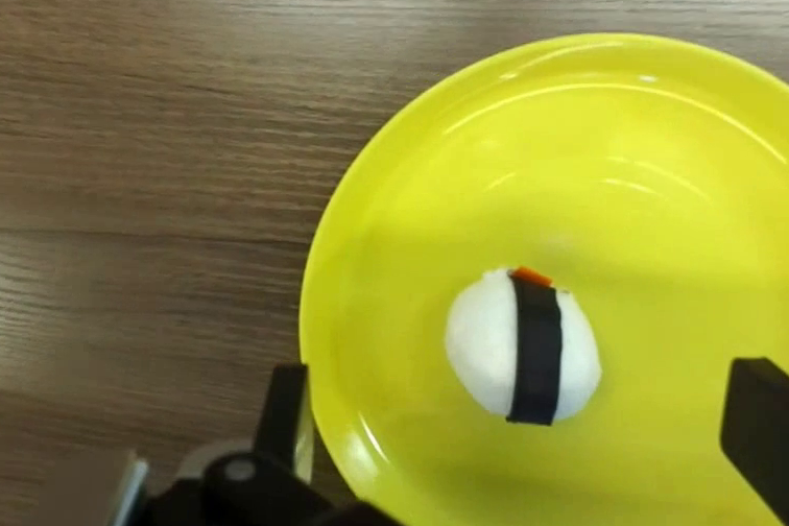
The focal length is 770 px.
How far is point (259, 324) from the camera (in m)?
0.279
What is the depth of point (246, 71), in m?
0.262
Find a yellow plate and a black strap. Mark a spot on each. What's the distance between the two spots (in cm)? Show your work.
Yellow plate: at (682, 240), depth ≈ 24.8 cm
Black strap: at (538, 351), depth ≈ 23.2 cm
Offset in the image plane ≈ 6.1 cm
Depth offset = 24.8 - 23.2 = 1.6 cm
Straight-line distance = √(offset in the image plane² + depth offset²) = √(6.1² + 1.6²) = 6.3 cm
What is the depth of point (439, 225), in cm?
25.8
